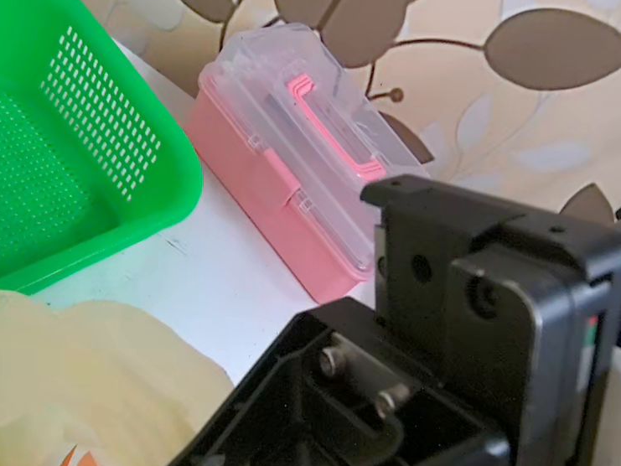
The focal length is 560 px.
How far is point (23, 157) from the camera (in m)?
0.50
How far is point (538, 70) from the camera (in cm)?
61.0
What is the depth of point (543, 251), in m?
0.11
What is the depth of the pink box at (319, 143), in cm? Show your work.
Actual size ≈ 17.3 cm
Edges: (241, 205), (369, 104)
Size in pixels = √((369 − 241)² + (205 − 104)²) = 163 px
Depth = focal length × actual size ÷ size in pixels = 560 × 17.3 ÷ 163 = 59.4 cm
